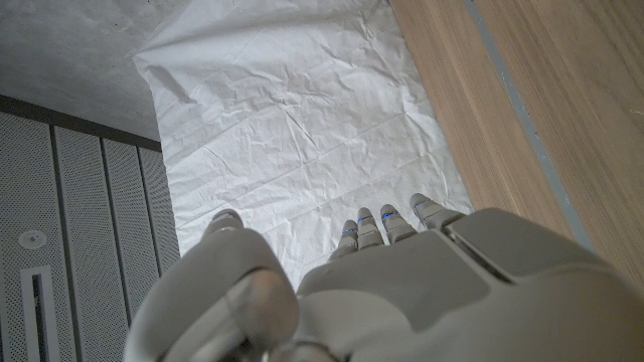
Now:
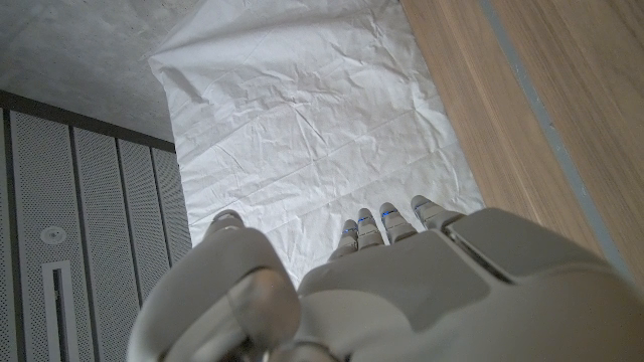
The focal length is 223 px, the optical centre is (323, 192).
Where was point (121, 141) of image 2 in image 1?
[106, 140]
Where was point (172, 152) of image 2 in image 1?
[159, 152]
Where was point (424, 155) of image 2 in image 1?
[413, 159]
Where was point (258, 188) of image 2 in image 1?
[247, 191]
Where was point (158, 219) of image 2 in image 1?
[145, 221]
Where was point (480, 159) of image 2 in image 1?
[468, 164]
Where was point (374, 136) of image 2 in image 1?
[364, 139]
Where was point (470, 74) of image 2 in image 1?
[458, 80]
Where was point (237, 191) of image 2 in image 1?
[226, 194]
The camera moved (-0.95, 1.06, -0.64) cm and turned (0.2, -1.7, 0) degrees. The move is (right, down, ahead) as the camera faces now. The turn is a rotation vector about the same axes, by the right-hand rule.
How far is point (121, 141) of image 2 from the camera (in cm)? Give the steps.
Same point in image 1: (106, 140)
Lens distortion: small
With the camera's turn undone = (106, 140) rotated by (-0.2, 1.7, 0) degrees = (119, 142)
Parallax in x = 119 - 121 = -2 px, too small to triangulate
Depth by eye ≈ 132.0 cm
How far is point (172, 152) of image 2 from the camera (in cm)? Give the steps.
Same point in image 1: (159, 152)
Lens distortion: small
With the camera's turn undone = (159, 152) rotated by (-0.2, 1.7, 0) degrees = (169, 154)
Parallax in x = 169 - 172 = -3 px, too small to triangulate
Depth by eye ≈ 164.3 cm
